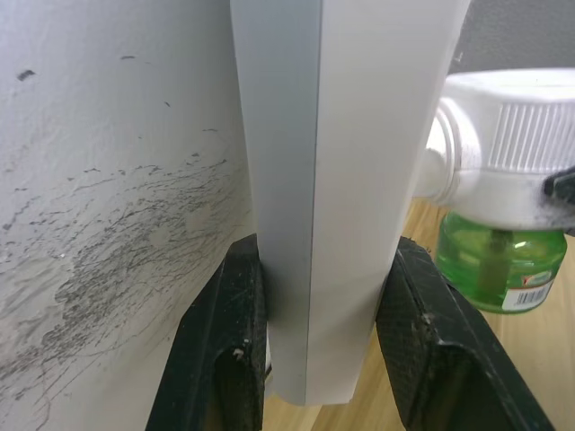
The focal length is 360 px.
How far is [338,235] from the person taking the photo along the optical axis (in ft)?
0.21

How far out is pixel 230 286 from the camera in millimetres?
68

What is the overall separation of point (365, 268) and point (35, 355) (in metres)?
0.09

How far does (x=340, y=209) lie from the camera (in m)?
0.06

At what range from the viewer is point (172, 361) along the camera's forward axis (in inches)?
2.36

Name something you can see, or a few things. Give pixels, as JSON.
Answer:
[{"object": "green liquid bottle", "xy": [492, 270]}]

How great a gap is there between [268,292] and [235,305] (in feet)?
0.05

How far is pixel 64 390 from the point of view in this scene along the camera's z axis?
0.340 ft

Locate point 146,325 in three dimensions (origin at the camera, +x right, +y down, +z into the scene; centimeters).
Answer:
(-4.7, 4.0, 12.3)

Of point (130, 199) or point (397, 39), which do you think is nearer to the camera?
point (397, 39)

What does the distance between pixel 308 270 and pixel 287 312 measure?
1.5 centimetres

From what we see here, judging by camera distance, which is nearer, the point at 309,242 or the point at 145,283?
the point at 309,242

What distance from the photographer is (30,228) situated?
75 millimetres

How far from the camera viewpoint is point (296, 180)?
0.197 ft

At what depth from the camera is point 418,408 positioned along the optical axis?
6.3 centimetres

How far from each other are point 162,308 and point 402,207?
0.10 m

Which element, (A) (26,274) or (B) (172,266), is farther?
(B) (172,266)

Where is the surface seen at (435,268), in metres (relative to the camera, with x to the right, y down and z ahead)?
(0.030, 0.011, 0.070)
